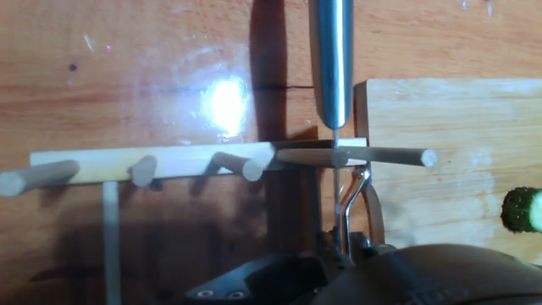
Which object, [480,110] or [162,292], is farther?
[480,110]

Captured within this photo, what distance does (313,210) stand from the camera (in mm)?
281

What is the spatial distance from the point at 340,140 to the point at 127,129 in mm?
143

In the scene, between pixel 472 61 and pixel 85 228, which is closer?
pixel 85 228

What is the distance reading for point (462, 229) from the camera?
0.979 feet

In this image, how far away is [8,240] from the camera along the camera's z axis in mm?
227

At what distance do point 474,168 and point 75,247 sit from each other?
0.290 metres

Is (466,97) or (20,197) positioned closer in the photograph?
(20,197)

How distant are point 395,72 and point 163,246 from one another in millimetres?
215

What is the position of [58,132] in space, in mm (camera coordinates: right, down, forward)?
(-134, -13, 235)

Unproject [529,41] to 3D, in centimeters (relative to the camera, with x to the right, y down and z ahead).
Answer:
(22.6, -10.0, 34.1)

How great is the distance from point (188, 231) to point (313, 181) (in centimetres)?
9.5

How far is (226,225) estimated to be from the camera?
26.4 cm

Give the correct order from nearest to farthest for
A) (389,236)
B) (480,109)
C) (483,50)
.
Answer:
(389,236)
(480,109)
(483,50)

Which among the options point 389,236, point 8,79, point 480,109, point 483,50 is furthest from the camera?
point 483,50

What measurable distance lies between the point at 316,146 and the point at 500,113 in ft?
0.526

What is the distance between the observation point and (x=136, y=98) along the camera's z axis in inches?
9.77

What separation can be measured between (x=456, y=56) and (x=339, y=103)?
0.612ft

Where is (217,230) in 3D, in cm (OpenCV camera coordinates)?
(-4.1, 5.2, 26.2)

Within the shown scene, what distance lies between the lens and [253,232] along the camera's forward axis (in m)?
0.269

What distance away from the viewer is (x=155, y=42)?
25.2cm

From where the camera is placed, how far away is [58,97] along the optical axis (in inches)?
9.28

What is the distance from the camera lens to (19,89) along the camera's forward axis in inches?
9.05
